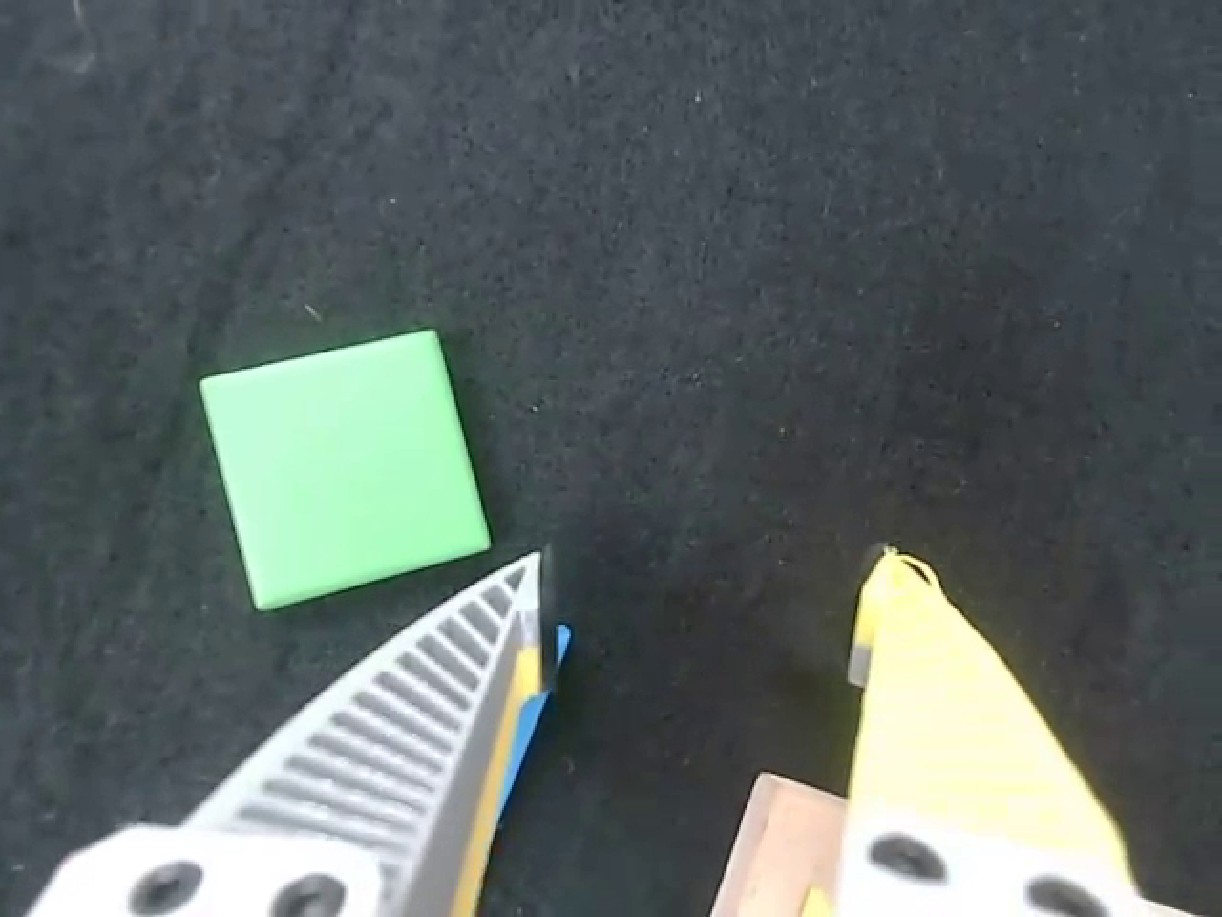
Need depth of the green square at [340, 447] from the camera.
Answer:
~12.6 cm
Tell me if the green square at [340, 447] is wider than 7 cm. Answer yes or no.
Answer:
no
